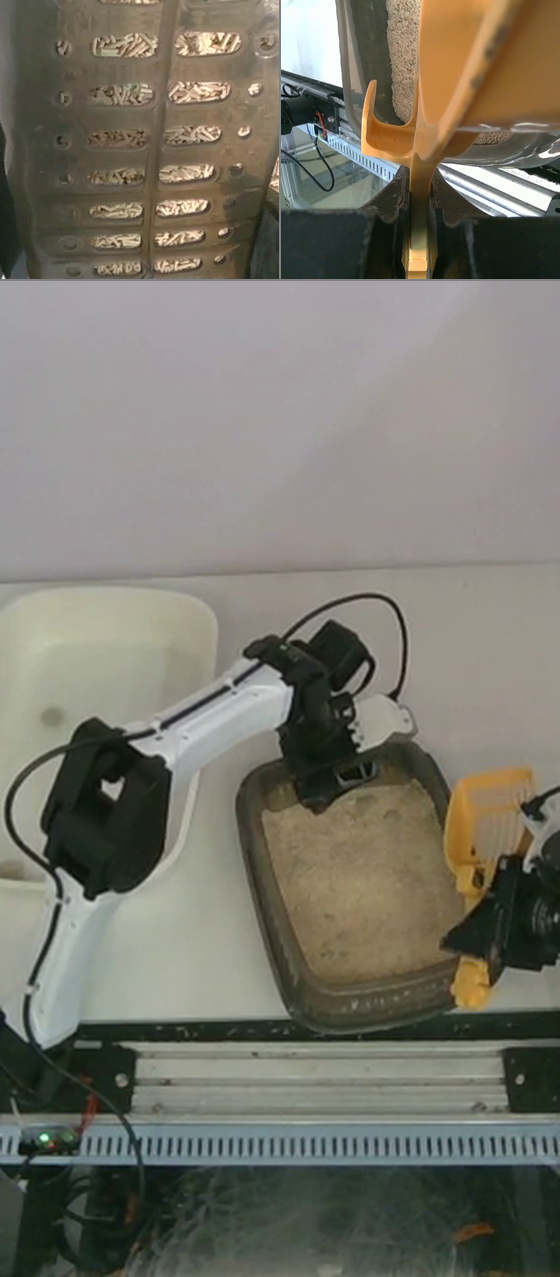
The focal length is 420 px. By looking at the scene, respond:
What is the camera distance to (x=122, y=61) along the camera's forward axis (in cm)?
7.7

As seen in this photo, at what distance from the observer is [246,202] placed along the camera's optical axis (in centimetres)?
10.0

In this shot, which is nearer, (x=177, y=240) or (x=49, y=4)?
(x=49, y=4)

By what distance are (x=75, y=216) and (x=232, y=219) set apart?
38 millimetres

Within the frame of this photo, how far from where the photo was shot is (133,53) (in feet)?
0.250

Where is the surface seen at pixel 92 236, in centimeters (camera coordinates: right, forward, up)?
(-1.1, 10.1, -2.3)

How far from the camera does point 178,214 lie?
9.9 cm

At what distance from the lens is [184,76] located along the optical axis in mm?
80

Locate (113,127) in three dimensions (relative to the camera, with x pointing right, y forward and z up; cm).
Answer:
(-0.5, 8.4, 0.3)

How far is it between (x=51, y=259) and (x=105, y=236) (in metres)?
0.016

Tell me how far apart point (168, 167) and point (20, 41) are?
1.60 inches

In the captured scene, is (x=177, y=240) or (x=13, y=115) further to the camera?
(x=177, y=240)

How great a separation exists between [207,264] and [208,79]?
5.3cm

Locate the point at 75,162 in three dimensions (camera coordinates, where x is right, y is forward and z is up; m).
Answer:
(-0.014, 0.088, -0.005)

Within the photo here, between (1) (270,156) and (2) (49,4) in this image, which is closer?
(2) (49,4)

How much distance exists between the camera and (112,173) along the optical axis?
9.0 cm

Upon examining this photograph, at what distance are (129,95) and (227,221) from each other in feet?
0.139

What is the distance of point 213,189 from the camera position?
96mm

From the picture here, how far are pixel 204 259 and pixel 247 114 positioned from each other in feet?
0.138

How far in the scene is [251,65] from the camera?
0.264ft

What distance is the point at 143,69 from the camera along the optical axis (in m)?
0.078
